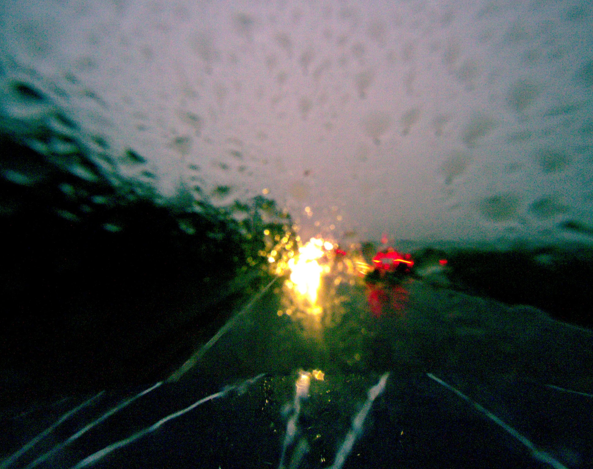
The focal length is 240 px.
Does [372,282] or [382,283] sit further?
[372,282]

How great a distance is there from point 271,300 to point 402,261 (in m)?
5.35

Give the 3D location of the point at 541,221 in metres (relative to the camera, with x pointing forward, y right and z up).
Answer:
(1.87, 1.95, 0.10)

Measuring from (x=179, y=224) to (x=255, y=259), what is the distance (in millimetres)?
20893

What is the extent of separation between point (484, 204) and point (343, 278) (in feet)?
37.6

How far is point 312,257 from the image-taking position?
30.6m

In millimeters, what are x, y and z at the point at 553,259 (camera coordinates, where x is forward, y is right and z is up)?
(37696, 41637, -4096)

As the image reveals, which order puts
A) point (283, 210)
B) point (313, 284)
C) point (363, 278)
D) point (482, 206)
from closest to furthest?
point (482, 206), point (313, 284), point (363, 278), point (283, 210)

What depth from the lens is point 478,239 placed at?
88.6 inches

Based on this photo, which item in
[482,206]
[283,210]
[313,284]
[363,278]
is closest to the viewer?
[482,206]

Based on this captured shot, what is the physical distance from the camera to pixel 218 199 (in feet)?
114

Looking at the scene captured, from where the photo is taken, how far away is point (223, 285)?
43.5ft

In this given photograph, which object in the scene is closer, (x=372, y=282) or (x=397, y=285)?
(x=397, y=285)

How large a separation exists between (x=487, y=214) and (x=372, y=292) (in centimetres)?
732

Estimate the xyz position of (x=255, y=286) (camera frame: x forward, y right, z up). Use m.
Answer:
(11.94, -2.02, -2.57)

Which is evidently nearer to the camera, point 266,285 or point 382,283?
point 382,283

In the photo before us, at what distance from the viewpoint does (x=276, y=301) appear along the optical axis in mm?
7752

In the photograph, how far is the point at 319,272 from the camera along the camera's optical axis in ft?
55.0

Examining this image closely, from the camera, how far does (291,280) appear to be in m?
12.9

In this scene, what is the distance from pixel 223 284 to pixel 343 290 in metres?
7.96

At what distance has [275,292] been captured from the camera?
368 inches

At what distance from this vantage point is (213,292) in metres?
11.3

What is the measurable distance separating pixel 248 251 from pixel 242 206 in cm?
877
